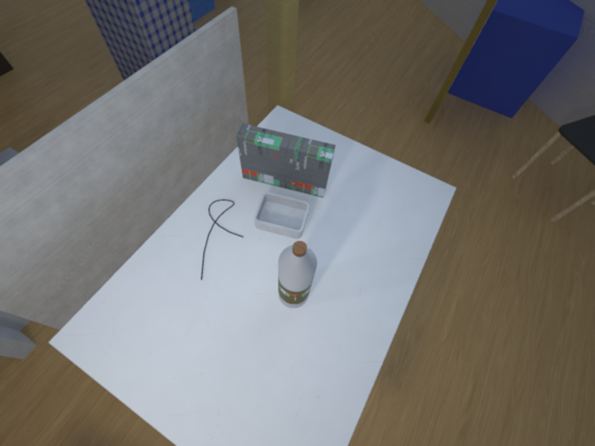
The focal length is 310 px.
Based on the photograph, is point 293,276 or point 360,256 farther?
point 360,256

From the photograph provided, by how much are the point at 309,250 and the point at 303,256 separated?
0.155 ft

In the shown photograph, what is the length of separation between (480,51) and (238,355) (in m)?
2.672

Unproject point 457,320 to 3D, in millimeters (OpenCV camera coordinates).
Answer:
(876, 535, 1710)

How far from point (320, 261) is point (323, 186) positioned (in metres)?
0.244

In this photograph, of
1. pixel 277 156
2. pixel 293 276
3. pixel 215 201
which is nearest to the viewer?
pixel 293 276

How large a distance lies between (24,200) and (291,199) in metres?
0.688

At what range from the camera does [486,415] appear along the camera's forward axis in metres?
1.494

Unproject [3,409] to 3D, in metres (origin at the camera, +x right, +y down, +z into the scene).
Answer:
(-1.319, 0.836, 1.403)

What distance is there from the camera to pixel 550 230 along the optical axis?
6.670 ft

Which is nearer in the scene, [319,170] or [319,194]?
[319,170]

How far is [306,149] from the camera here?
0.912 meters

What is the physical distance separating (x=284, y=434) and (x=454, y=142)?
2.335 meters

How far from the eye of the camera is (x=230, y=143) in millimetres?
1452

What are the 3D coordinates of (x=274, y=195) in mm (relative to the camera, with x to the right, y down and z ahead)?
(-76, -88, 1017)

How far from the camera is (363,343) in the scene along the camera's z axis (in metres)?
0.848

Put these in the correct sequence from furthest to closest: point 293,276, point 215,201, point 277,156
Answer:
1. point 215,201
2. point 277,156
3. point 293,276

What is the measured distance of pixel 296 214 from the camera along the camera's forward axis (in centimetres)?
103.4

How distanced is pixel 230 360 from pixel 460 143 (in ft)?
7.640

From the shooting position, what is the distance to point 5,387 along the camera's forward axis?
1.444 meters

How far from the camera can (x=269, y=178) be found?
3.482 ft

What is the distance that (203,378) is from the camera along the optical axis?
785mm

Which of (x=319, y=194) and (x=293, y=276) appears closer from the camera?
(x=293, y=276)
